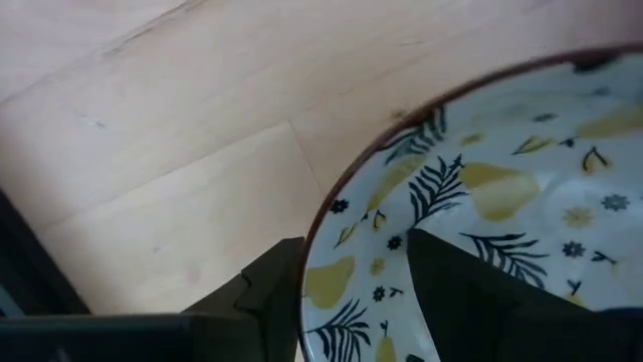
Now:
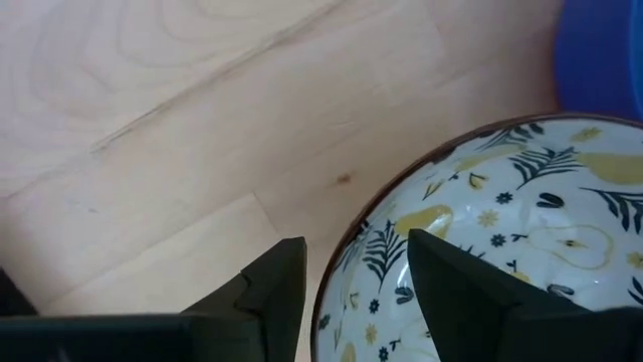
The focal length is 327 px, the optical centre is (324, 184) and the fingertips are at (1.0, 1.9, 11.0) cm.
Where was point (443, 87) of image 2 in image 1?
[535, 10]
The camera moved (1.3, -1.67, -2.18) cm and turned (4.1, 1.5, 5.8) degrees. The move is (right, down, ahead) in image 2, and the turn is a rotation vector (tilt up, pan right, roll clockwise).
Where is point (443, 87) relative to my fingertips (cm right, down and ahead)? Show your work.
Match in image 1: (535, 10)
Lens distortion: small
Without the rotation = (535, 10) rotated by (-4.1, -1.5, -5.8) degrees = (499, 23)
Parallax in y = 23 - 87 = -64 px
Pixels from centre = 23 - 184 = -161 px
Depth = (focal length * move down - pixels from centre * move ahead) / parallax = (327 * (-1.67) - (-161) * (-2.18)) / (-64) = (-546.09 - 350.98) / (-64) = -897.07 / (-64) = 14.0 cm
Right of the camera = (x - centre x) * depth / focal length = (443 - 324) * 14.0 / 327 = 5.1 cm
Down from the camera = (y - centre y) * depth / focal length = (87 - 184) * 14.0 / 327 = -4.2 cm
Offset = (right, down, depth) - fingertips = (5.1, -4.2, 14.0) - (1.0, 1.9, 11.0) = (4.1, -6.1, 3.0) cm
Between the fingers? no
